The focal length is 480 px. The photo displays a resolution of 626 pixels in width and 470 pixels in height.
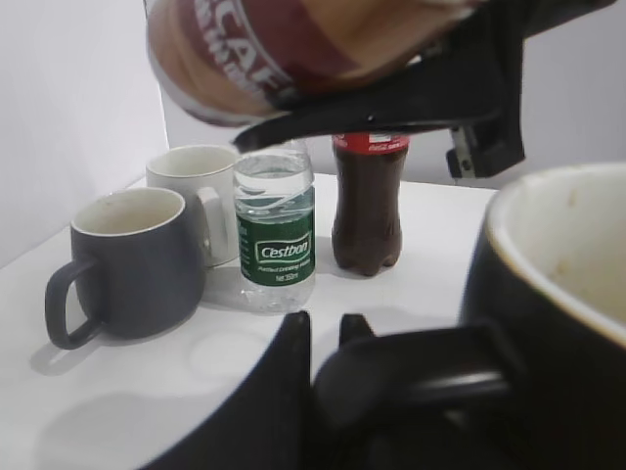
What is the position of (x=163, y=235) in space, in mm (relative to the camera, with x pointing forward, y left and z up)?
(328, 102, -12)

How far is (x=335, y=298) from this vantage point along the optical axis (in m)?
0.39

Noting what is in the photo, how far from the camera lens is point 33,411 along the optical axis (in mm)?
290

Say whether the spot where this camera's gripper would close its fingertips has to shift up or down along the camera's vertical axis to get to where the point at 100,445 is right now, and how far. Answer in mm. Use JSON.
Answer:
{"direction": "down", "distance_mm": 93}

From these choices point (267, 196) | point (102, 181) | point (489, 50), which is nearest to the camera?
point (489, 50)

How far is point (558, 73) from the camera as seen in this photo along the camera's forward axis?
0.54 m

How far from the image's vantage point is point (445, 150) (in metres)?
0.61

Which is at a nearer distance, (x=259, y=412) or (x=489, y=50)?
(x=259, y=412)

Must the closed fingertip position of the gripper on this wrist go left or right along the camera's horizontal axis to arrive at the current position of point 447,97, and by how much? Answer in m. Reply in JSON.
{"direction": "right", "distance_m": 0.039}

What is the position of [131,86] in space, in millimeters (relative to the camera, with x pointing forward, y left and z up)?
(599, 225, 162)

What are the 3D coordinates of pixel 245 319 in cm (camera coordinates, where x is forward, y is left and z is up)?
(36.5, 5.2, -7.7)

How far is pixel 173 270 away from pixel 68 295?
116 mm

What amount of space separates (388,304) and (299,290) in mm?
72

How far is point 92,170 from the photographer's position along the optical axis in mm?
543

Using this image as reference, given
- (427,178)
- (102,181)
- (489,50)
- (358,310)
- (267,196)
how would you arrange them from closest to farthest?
1. (489,50)
2. (267,196)
3. (358,310)
4. (102,181)
5. (427,178)

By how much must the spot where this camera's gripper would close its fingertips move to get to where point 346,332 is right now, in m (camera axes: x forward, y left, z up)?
(-0.014, -0.005, 0.006)

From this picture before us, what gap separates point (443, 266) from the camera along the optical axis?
1.406 ft

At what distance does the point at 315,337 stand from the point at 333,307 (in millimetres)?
36

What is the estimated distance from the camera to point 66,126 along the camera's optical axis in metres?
0.50

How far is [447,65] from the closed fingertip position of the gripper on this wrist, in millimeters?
90

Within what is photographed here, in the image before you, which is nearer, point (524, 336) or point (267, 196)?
point (524, 336)

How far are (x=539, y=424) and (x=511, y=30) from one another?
12.0cm

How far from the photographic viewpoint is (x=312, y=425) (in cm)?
7.5

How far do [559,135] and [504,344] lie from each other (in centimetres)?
57.5

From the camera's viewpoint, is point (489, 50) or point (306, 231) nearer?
point (489, 50)

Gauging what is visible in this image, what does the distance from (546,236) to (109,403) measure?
0.28m

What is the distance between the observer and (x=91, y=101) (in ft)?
1.74
